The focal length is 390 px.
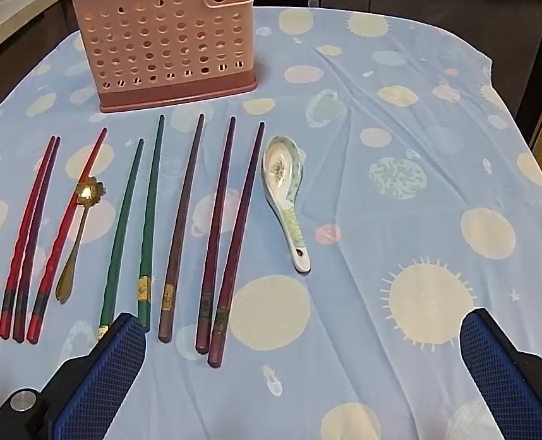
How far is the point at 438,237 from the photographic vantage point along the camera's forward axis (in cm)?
27.7

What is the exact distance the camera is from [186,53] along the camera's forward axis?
0.375 meters

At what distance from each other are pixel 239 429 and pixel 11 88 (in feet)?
2.848

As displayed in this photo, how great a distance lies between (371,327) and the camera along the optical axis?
0.768 ft

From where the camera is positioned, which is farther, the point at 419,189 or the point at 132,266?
the point at 419,189

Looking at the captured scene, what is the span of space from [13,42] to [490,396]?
0.976 meters

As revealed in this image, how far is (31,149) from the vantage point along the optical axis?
37.5cm

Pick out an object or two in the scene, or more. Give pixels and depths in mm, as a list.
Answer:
- ceramic spoon (286, 195): 310 mm
- chopsticks (178, 233): 289 mm

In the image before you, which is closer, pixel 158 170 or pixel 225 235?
pixel 225 235

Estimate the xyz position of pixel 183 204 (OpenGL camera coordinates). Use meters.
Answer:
(-0.070, 0.012, -0.308)

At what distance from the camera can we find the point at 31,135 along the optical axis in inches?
15.52

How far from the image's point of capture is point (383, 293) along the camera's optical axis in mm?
250

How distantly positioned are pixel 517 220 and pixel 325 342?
0.197 meters

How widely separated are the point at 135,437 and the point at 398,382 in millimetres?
157

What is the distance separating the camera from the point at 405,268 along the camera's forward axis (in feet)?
0.856

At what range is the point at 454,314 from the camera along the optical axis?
23.5cm

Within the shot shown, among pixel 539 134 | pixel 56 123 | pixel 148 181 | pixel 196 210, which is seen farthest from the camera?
pixel 539 134

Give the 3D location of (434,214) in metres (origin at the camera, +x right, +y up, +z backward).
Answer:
(0.129, 0.004, -0.291)
